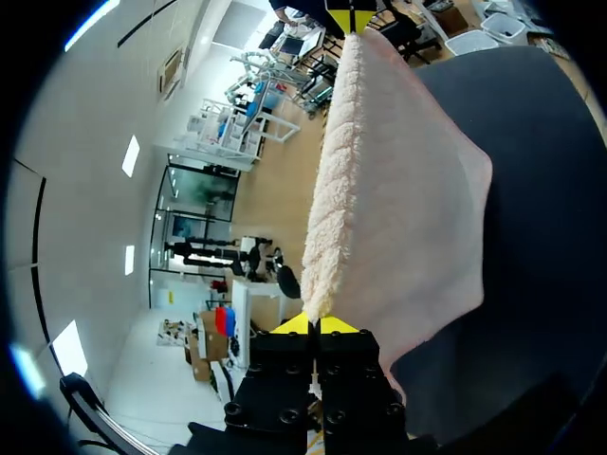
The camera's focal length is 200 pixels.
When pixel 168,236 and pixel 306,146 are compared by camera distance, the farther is pixel 168,236.
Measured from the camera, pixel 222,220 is 4.00 metres away.
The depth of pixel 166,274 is 3.21 metres.
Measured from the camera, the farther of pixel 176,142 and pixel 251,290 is pixel 176,142.
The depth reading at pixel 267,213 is 2.78 metres.
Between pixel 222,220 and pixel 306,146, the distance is 2.65 metres.
